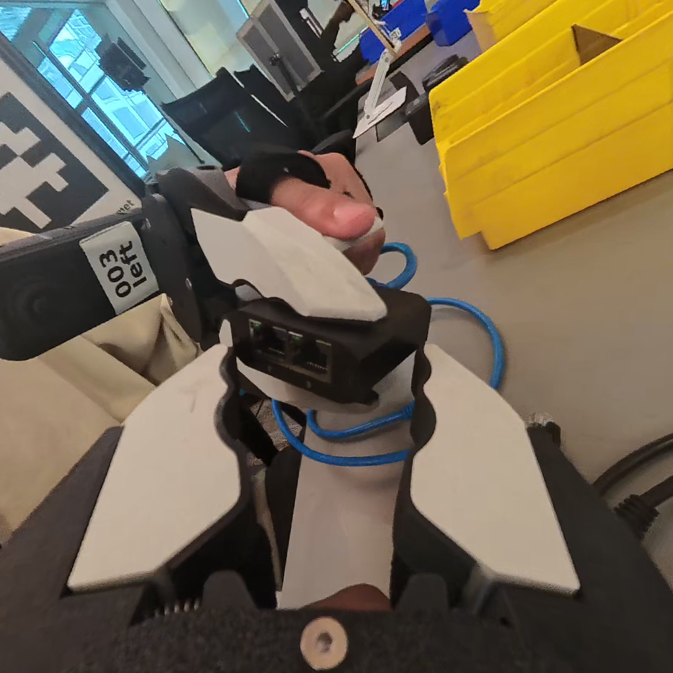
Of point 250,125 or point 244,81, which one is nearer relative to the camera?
point 250,125

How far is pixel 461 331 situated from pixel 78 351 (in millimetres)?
342

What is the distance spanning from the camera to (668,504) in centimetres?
15.6

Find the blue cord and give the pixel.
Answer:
(364, 461)

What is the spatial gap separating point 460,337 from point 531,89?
1.004 feet

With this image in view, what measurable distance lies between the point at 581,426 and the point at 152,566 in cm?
21.3

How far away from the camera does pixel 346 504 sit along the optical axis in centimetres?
24.7

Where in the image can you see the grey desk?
(616, 304)

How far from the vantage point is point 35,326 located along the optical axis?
0.164m

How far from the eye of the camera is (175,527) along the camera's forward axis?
0.063 metres

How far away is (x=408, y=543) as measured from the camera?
2.78 inches

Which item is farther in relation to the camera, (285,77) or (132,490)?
(285,77)

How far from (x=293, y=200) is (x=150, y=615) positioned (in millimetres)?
132

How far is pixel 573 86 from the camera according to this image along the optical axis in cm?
26.8

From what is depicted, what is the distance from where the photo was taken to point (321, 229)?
138 millimetres

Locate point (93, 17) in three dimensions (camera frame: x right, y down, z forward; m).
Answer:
(-2.447, -3.167, 4.225)

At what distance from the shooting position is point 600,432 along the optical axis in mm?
193

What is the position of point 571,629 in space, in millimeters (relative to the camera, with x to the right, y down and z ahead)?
(33, 41, 51)
